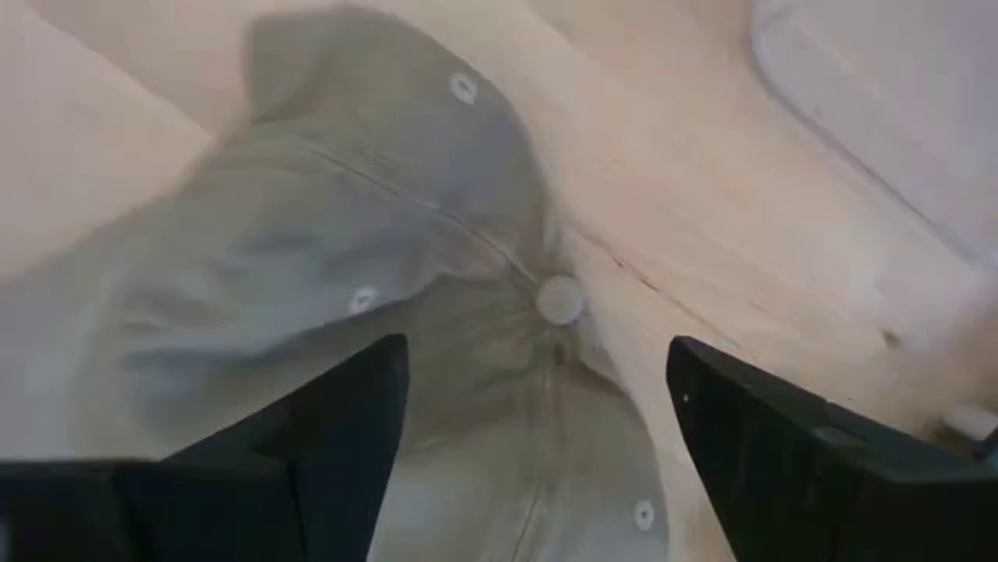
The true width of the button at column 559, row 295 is 0.017 m.
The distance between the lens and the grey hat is 0.150 m.
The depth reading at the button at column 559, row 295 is 0.174 m.
